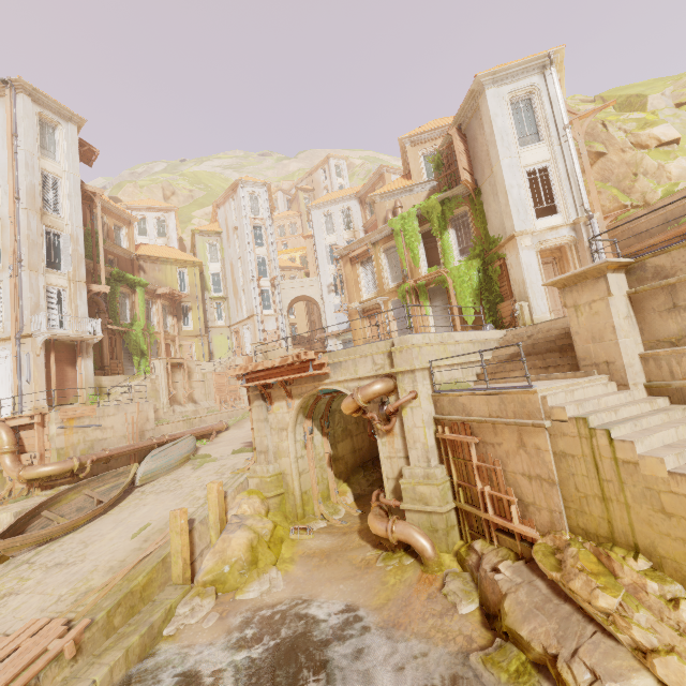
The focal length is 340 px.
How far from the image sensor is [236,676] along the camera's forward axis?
7535 millimetres

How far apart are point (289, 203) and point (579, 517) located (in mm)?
71944

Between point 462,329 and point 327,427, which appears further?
point 462,329

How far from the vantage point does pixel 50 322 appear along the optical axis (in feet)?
64.2

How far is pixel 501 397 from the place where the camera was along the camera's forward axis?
8.05 m

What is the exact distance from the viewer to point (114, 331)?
27.7m

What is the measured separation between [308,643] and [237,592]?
2593 millimetres

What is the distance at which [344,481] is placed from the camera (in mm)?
16000

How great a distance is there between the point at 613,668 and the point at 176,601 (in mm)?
9600

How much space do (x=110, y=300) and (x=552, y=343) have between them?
101 ft

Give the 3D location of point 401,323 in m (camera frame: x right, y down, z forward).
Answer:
(4.04, -1.37, 23.73)

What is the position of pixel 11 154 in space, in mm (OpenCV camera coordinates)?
(-20024, -11354, 20703)

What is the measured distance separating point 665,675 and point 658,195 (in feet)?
67.1

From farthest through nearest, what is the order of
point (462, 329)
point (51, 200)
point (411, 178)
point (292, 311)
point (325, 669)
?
point (292, 311), point (411, 178), point (51, 200), point (462, 329), point (325, 669)

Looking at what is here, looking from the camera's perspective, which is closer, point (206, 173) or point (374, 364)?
point (374, 364)

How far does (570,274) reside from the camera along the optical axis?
8.25m

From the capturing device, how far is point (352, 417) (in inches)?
684

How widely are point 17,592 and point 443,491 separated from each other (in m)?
12.0

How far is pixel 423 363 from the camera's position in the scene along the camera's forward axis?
1066 centimetres

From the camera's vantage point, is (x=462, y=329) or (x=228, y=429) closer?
(x=462, y=329)

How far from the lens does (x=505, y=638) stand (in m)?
6.59

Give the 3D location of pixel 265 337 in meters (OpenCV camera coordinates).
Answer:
(-8.61, -0.65, 38.00)

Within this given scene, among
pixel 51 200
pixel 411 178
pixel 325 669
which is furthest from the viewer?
pixel 411 178
